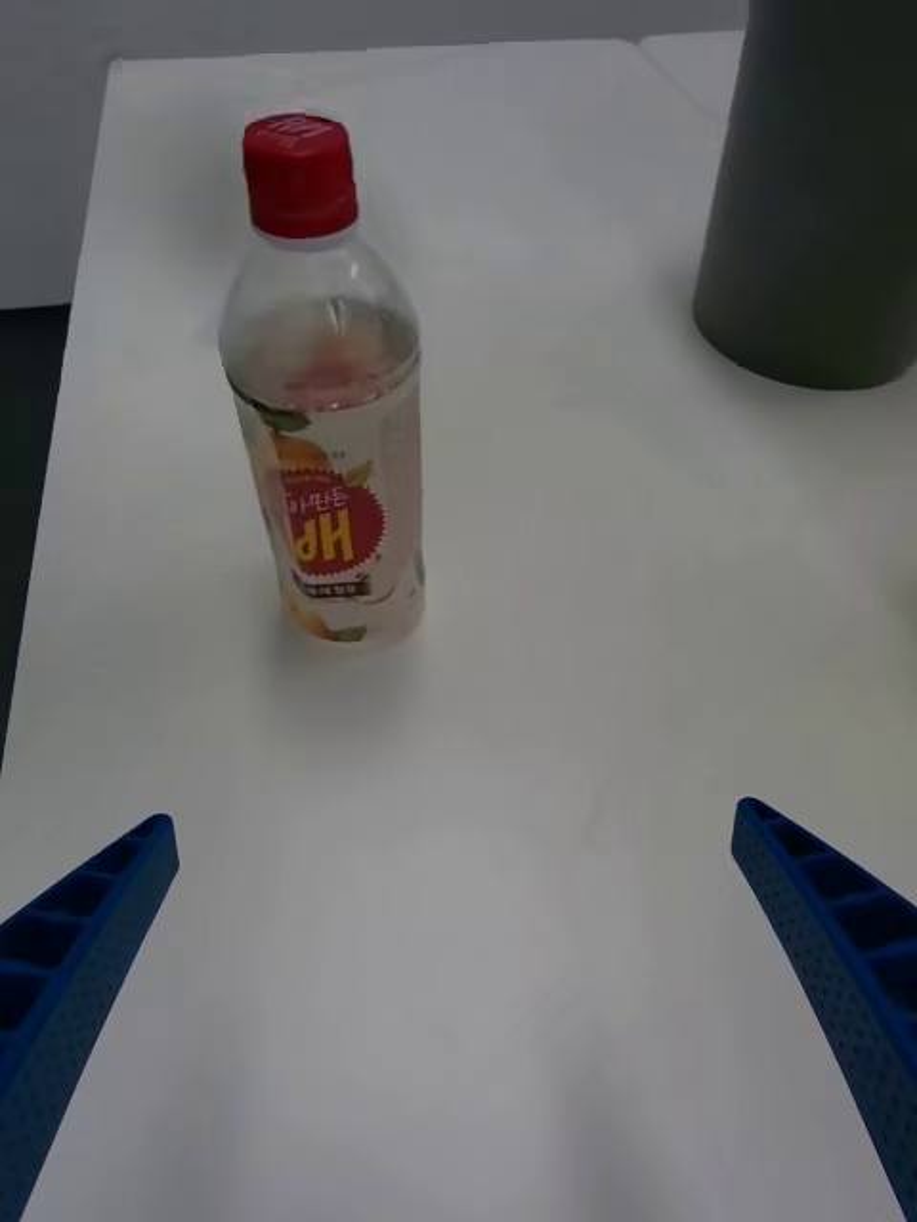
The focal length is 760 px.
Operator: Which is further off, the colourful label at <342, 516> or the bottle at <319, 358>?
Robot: the colourful label
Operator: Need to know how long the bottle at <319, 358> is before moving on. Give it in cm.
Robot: 19.5 cm
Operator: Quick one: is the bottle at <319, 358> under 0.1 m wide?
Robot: yes
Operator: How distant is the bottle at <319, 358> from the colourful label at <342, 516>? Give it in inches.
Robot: 2.5 in
